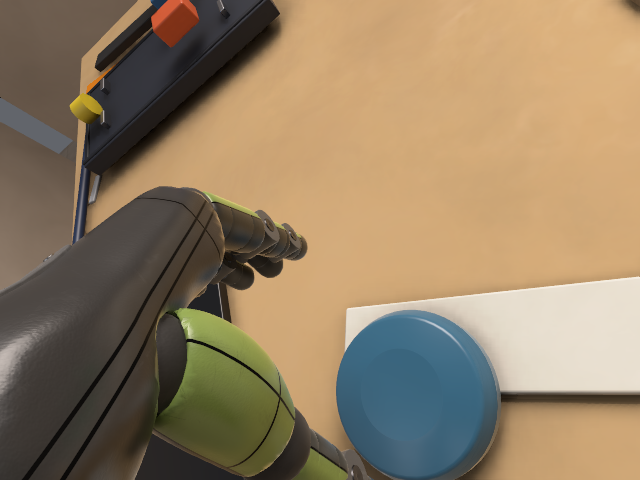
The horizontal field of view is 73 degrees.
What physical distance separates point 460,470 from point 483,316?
87 mm

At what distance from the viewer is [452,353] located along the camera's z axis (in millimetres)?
242

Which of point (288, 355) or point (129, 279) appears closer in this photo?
point (129, 279)

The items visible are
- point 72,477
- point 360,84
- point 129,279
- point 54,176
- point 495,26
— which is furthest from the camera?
point 54,176

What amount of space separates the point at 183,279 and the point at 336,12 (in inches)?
18.64

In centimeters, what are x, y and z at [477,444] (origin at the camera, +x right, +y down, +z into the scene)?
(8.3, 10.7, 22.8)

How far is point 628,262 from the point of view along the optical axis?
243 mm

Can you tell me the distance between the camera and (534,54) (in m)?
0.33

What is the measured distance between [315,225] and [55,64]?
1971mm

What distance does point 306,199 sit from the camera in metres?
0.40

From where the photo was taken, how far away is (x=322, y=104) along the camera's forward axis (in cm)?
44.2

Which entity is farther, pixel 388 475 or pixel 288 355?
pixel 288 355

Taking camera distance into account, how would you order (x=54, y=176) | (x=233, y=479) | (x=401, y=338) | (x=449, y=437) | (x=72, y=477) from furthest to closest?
1. (x=54, y=176)
2. (x=233, y=479)
3. (x=401, y=338)
4. (x=449, y=437)
5. (x=72, y=477)

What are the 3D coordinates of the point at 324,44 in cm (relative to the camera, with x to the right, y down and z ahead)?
(0.5, -21.6, 48.2)

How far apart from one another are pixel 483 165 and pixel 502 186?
24 millimetres

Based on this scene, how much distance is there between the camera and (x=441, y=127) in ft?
1.15

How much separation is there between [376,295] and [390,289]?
0.01 meters

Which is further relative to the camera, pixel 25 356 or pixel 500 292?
pixel 500 292

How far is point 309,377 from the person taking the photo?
324 millimetres

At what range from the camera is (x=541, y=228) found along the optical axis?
0.28 m

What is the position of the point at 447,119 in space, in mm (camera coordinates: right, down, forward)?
(103, -97, 350)

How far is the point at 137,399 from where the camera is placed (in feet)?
0.25

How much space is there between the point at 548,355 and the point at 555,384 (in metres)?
0.01
